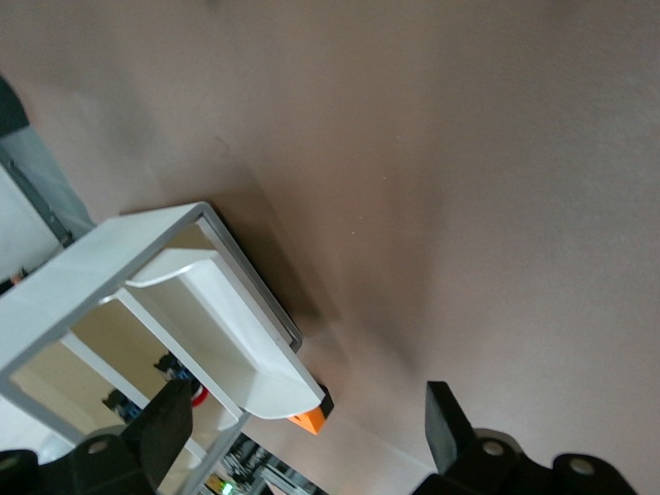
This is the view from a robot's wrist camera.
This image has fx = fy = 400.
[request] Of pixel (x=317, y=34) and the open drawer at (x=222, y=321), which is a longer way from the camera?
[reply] the open drawer at (x=222, y=321)
